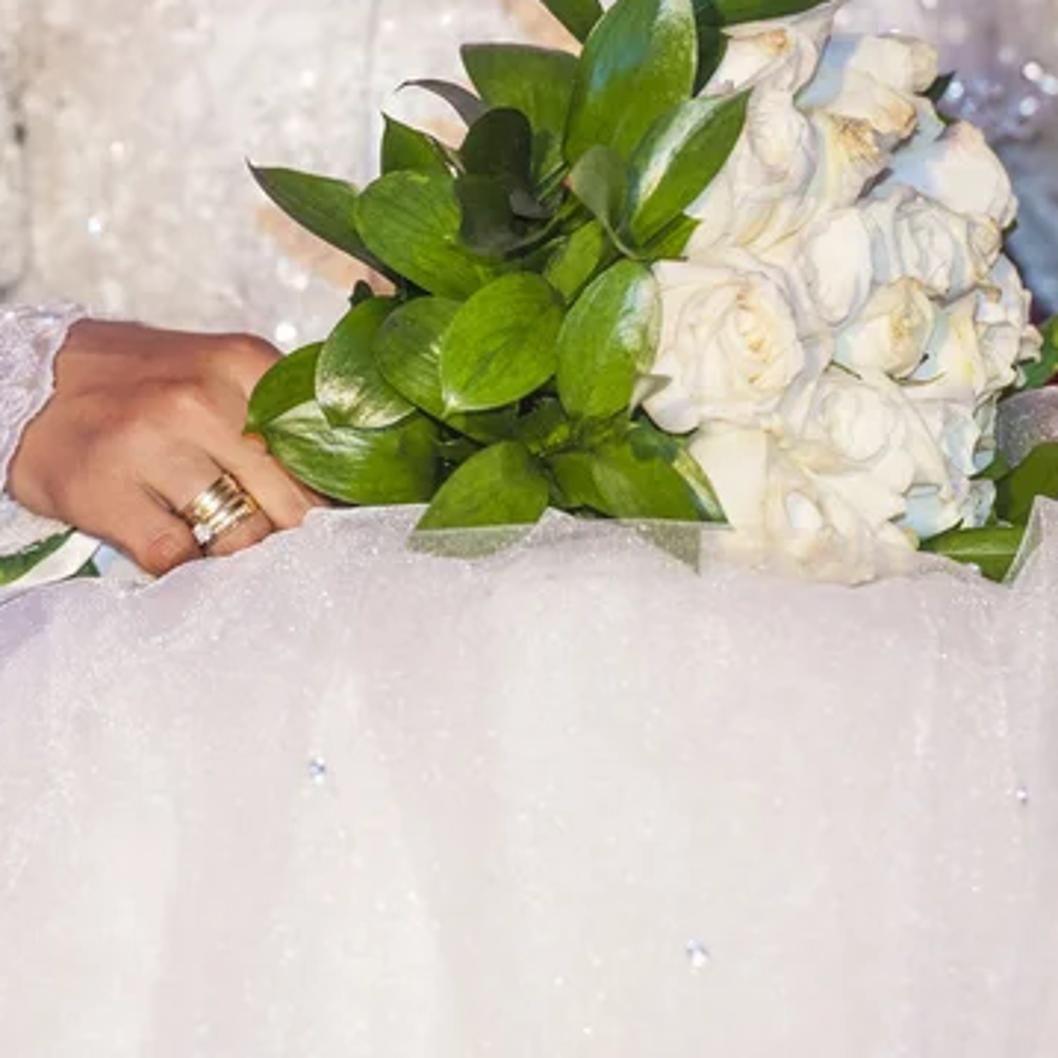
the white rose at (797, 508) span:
70 millimetres
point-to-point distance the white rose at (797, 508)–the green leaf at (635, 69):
140 millimetres
